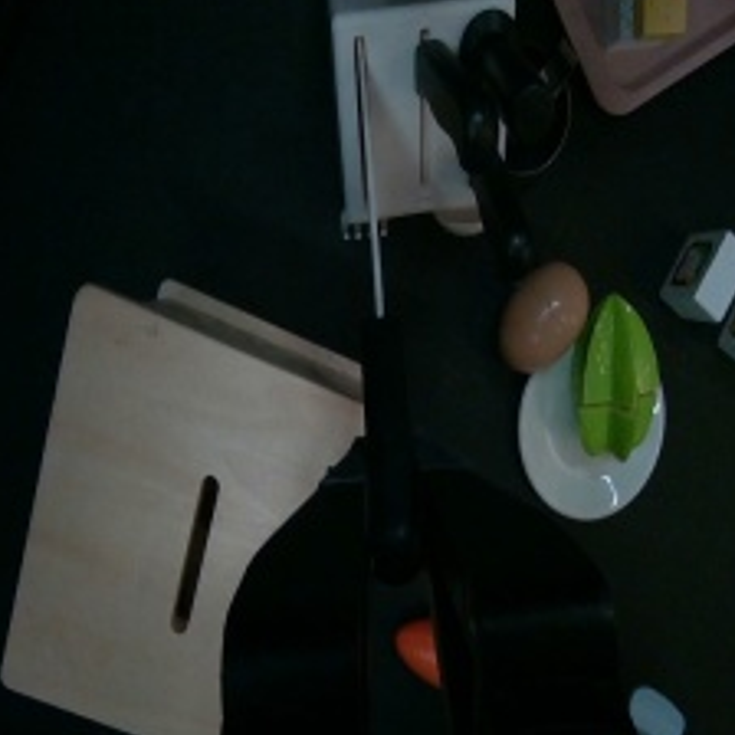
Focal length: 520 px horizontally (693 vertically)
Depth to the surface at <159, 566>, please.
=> approx. 23.8 centimetres
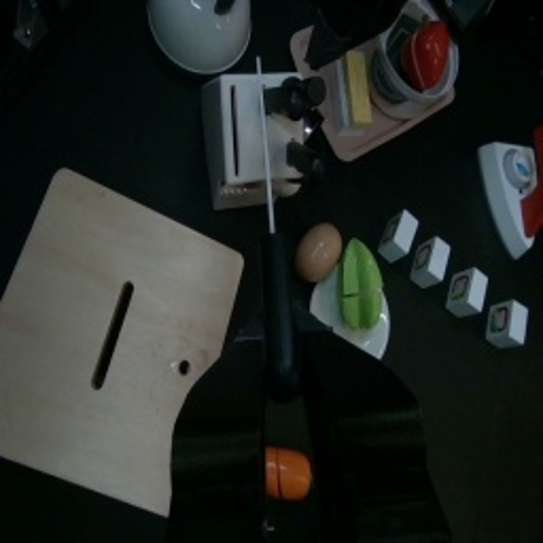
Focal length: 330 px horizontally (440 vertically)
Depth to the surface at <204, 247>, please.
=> approx. 26.1 centimetres
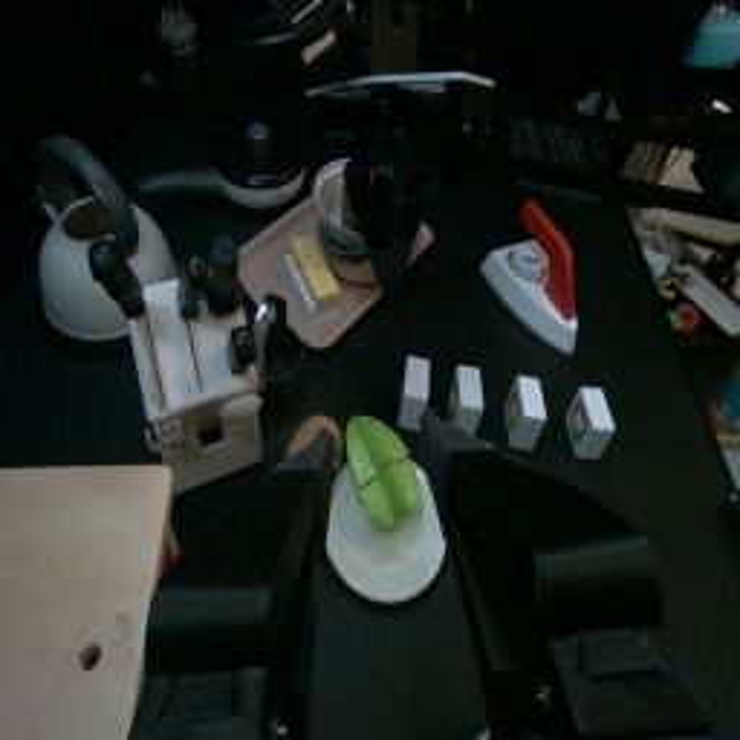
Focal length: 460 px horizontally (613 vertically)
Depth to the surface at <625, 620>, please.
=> approx. 7.2 centimetres
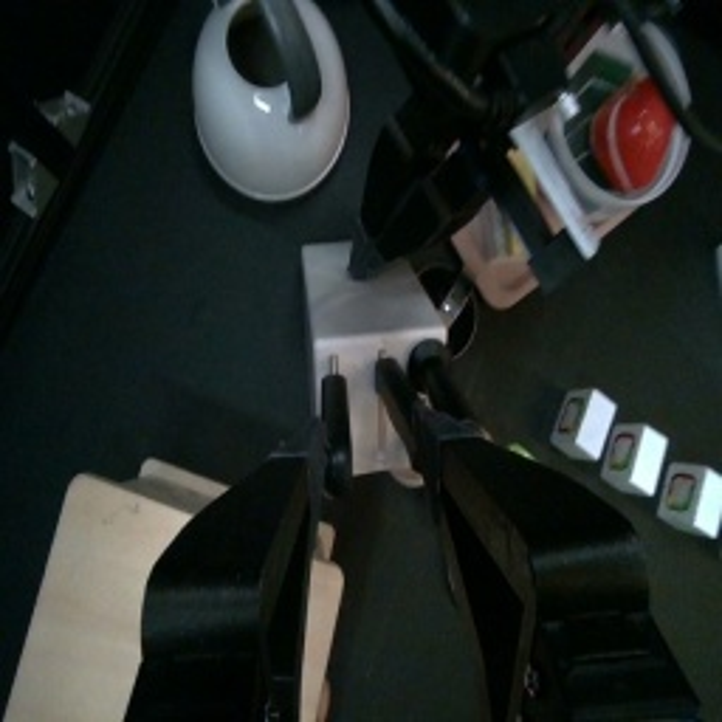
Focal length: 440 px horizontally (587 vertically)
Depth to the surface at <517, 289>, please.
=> approx. 36.6 centimetres
